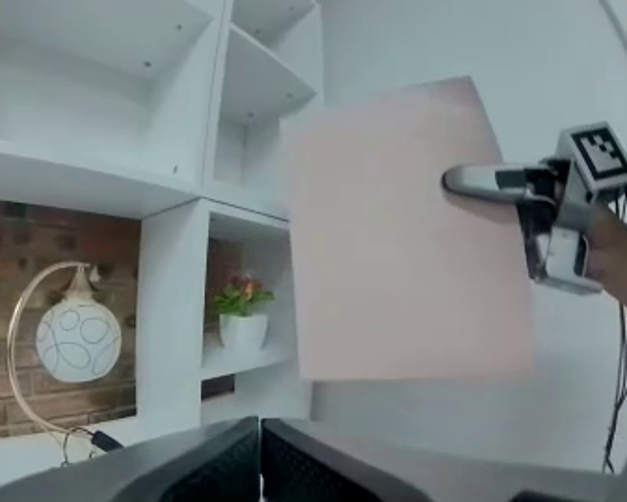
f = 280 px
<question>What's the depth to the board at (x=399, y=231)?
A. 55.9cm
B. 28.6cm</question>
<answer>B.</answer>
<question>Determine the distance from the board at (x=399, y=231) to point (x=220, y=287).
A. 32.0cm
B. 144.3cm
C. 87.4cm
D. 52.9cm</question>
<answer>D.</answer>
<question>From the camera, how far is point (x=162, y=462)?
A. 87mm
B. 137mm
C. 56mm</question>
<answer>C.</answer>
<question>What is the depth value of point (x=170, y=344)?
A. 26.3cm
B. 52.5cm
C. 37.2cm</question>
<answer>C.</answer>
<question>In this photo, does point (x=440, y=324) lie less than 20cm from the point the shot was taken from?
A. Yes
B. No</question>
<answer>B.</answer>
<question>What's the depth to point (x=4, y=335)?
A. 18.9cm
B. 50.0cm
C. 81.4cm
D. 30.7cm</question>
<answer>D.</answer>
